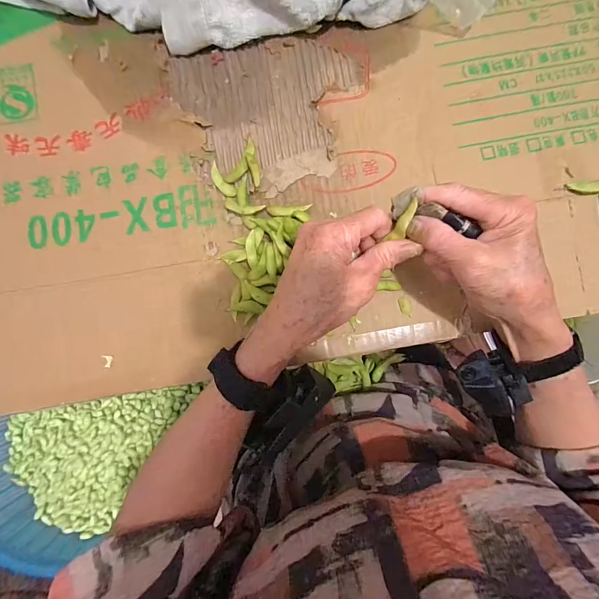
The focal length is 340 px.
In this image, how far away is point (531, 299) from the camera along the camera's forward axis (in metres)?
0.227

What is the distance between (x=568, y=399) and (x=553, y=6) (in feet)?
1.294

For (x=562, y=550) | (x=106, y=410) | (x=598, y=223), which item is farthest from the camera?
(x=106, y=410)

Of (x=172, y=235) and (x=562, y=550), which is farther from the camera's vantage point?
(x=172, y=235)

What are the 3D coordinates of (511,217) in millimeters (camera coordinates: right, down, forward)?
(145, -56, 224)

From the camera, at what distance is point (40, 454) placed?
1.736 feet

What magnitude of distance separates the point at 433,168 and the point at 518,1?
0.202 m

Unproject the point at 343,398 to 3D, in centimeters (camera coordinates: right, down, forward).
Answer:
(5.7, 12.5, 44.2)

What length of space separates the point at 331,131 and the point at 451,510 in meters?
0.352

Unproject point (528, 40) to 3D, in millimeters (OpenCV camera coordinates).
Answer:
(237, -269, 330)

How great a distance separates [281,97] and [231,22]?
8.3 centimetres

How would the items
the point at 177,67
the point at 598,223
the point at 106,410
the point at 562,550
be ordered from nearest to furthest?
the point at 562,550, the point at 598,223, the point at 177,67, the point at 106,410

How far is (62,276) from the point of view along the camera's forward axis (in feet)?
1.141

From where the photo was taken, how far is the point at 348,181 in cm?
34.0

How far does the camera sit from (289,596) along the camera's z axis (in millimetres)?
231

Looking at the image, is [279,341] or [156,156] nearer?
[279,341]

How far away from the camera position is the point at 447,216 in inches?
9.62

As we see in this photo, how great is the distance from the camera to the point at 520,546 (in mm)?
223

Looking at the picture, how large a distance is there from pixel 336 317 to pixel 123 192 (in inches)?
10.30

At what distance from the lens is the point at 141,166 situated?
35.6 cm

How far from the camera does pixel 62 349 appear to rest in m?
0.347

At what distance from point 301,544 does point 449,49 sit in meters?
0.471

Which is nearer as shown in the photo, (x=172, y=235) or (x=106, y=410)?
(x=172, y=235)
